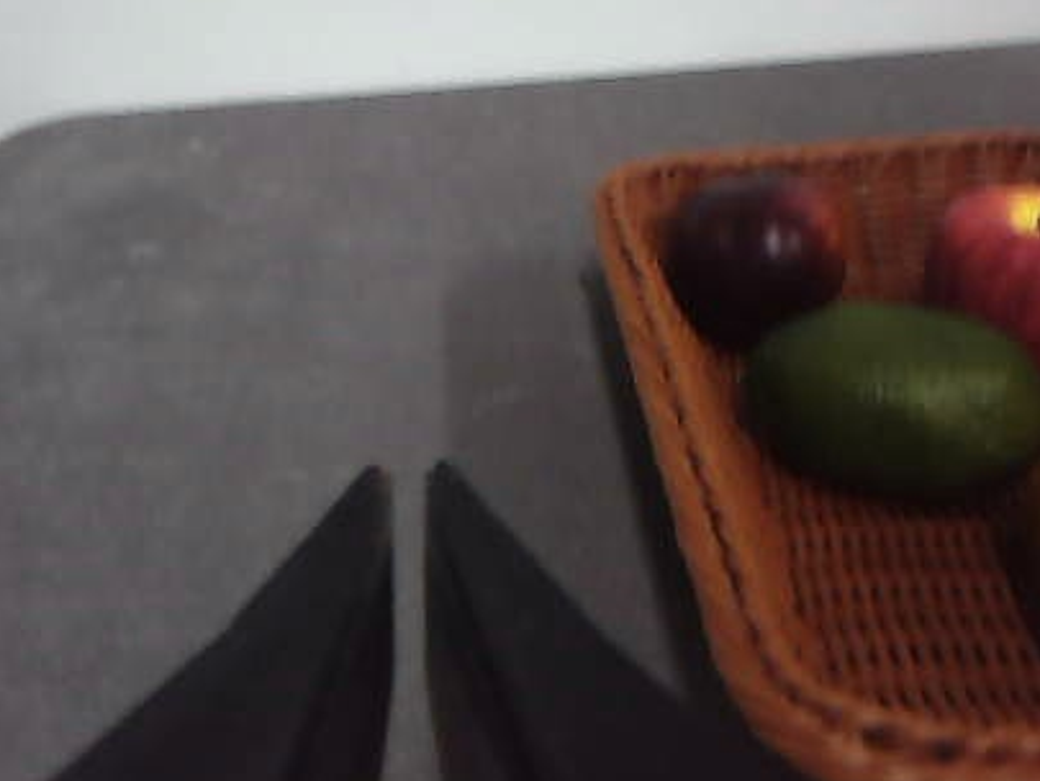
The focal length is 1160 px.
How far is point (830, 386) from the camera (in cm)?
32.7
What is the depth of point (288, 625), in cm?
8.9
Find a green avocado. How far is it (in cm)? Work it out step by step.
Location: (894, 399)
Opposite edges: (891, 495), (911, 306)
Size in the image = sqrt((911 - 891)**2 + (495 - 306)**2) = 190 px
Physical size ~ 5.4 cm
Distance = focal length * physical size / size in the image = 1160 * 5.4 / 190 = 33.0 cm
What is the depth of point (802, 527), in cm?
33.6
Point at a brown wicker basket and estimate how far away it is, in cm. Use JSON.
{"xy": [871, 643], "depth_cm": 29.5}
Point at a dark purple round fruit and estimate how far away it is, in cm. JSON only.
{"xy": [753, 245], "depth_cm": 39.7}
